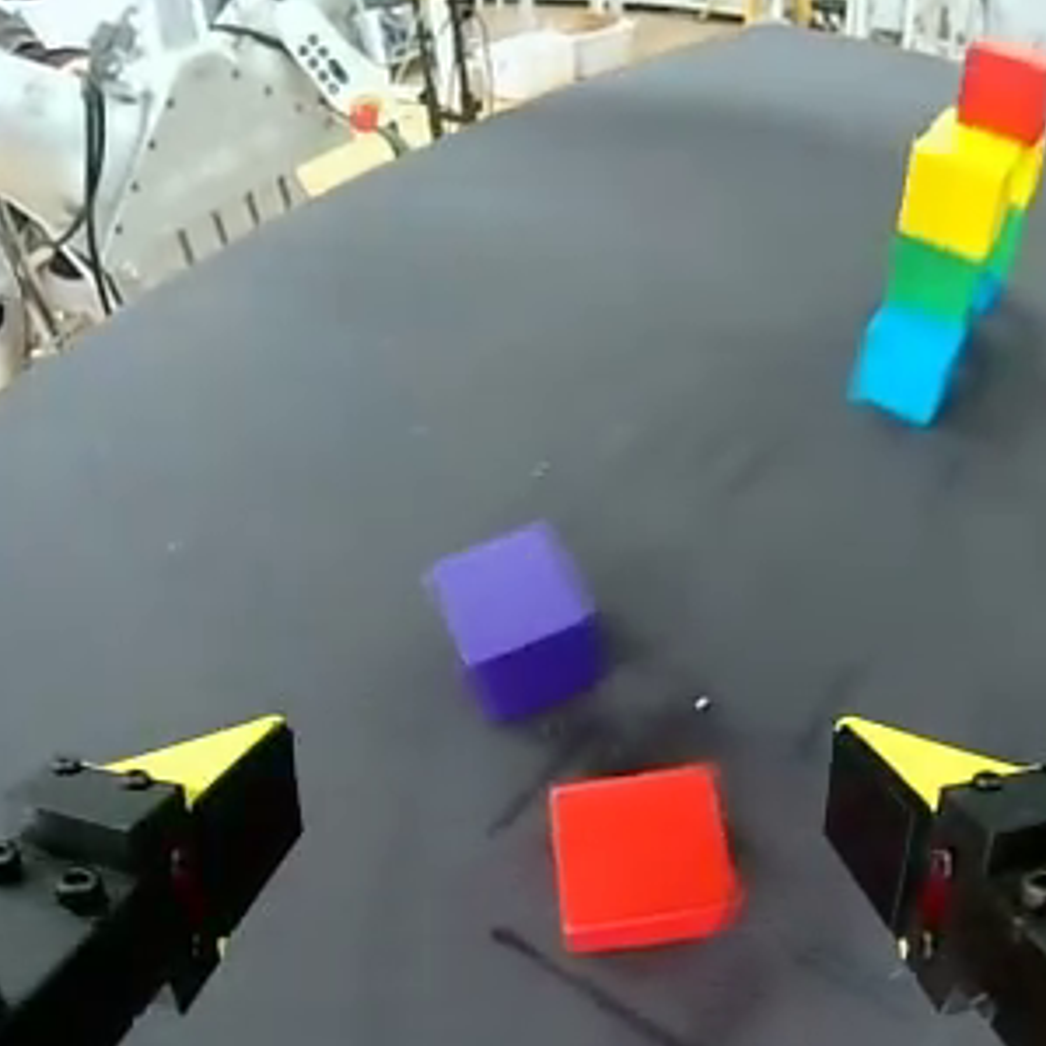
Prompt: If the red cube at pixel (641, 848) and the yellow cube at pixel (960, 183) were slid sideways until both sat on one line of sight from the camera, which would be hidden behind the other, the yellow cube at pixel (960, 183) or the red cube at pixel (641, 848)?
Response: The yellow cube

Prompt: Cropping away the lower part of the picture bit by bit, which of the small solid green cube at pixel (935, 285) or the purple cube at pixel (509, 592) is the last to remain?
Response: The small solid green cube

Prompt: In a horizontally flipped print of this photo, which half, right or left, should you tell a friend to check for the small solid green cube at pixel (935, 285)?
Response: Left

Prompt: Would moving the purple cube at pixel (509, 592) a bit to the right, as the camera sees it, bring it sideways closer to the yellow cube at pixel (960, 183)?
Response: Yes

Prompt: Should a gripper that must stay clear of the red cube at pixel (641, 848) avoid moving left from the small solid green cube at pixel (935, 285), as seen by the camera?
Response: Yes

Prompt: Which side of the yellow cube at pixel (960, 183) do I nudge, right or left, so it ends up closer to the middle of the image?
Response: Right

